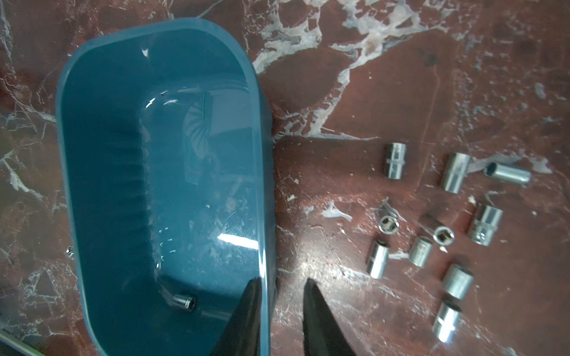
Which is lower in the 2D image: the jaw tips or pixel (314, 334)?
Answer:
pixel (314, 334)
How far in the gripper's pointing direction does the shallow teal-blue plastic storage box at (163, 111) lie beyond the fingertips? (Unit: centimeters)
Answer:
14.1
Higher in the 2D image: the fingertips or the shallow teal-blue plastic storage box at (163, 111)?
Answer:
the shallow teal-blue plastic storage box at (163, 111)
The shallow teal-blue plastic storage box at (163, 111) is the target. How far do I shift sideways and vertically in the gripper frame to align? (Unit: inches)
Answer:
left by 4.7 and up by 2.0
